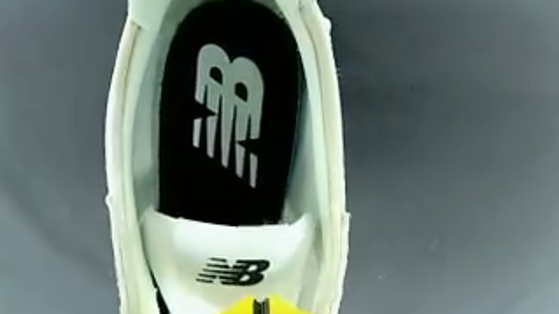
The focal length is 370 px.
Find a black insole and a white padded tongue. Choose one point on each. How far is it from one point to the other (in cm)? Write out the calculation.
Black insole: at (228, 102), depth ≈ 15.4 cm
White padded tongue: at (209, 265), depth ≈ 11.0 cm
Offset across the image ≈ 5.6 cm
Depth offset = 15.4 - 11.0 = 4.4 cm
Total distance = sqrt(offset across the image^2 + depth offset^2) = sqrt(5.6^2 + 4.4^2) = 7.1 cm
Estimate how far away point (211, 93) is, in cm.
15.3
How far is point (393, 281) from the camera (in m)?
0.210
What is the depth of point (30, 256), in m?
0.212
